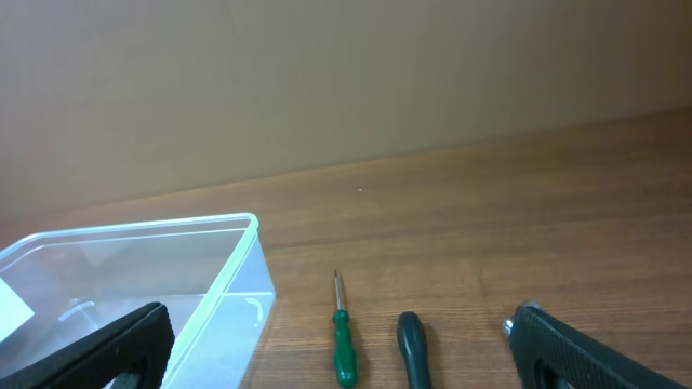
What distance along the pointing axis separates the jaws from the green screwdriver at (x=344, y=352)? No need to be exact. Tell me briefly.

Approx. 13 cm.

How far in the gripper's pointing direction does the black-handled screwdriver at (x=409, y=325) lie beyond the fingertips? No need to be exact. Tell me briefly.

Around 15 cm forward.

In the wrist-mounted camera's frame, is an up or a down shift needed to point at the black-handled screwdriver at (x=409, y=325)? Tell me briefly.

The gripper should go down.

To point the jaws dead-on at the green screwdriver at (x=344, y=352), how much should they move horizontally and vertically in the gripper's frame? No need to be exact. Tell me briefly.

That's 0 cm to the right and 16 cm down.

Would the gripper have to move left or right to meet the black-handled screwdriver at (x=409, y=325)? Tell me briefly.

Confirmed: right.

